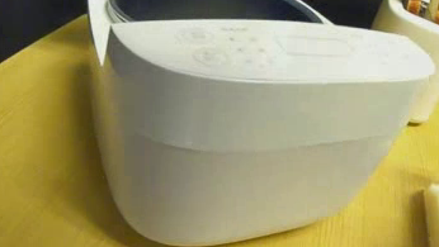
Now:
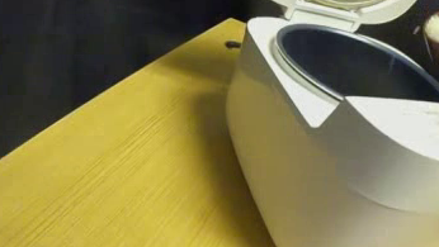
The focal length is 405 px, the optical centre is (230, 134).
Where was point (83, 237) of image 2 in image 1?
out of view
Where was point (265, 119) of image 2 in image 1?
[98, 75]
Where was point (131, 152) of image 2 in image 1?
out of view
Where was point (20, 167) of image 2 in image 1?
out of view
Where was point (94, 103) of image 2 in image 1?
out of view
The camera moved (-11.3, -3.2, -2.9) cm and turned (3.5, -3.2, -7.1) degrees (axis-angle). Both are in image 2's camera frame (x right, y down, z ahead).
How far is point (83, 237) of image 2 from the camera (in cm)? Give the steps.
Match in image 1: out of view, so can't triangulate
Estimated depth ≈ 30.2 cm
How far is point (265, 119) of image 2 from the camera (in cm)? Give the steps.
Match in image 1: (98, 75)
Lens distortion: too large to triangulate
Estimated depth ≈ 34.8 cm
